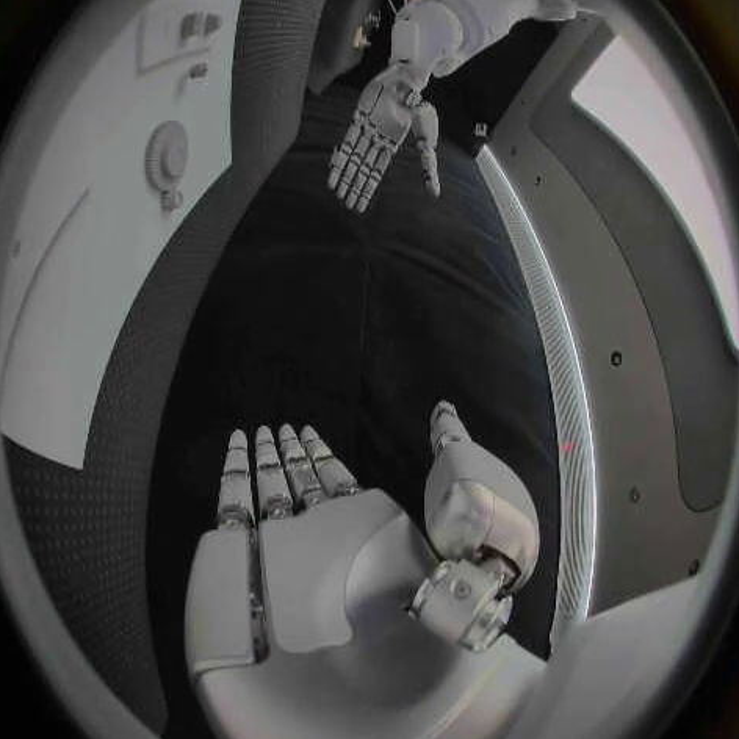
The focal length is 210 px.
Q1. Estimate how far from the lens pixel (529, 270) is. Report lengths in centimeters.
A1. 125.1 centimeters

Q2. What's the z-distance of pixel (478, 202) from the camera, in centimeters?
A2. 140.7 centimeters

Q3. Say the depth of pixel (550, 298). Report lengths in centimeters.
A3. 107.7 centimeters

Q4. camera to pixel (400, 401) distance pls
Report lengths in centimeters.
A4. 67.9 centimeters

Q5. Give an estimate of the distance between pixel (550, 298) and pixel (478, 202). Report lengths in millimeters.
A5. 854 millimeters

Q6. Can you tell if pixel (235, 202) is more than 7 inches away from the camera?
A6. yes

